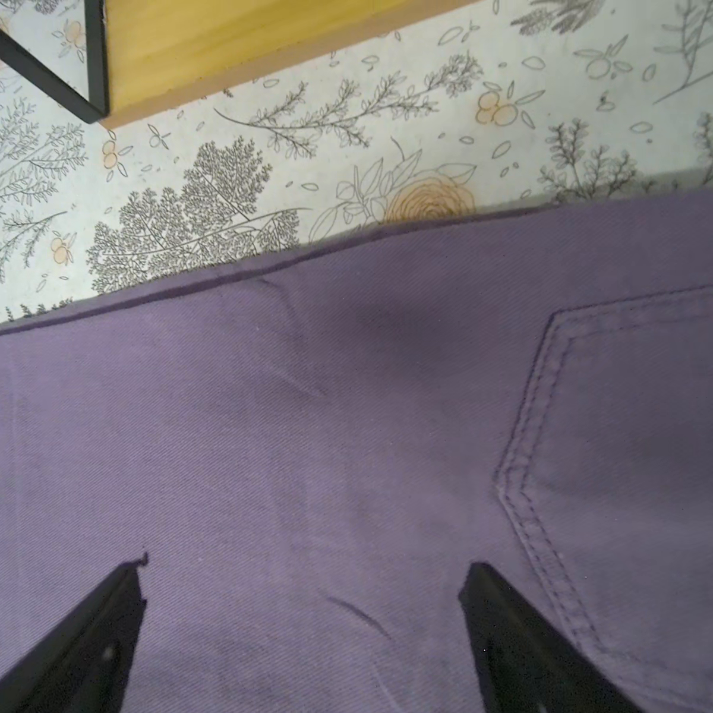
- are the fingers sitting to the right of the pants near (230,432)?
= yes
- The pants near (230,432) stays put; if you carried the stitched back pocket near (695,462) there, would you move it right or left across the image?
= left
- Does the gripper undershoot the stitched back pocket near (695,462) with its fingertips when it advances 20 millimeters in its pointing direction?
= yes
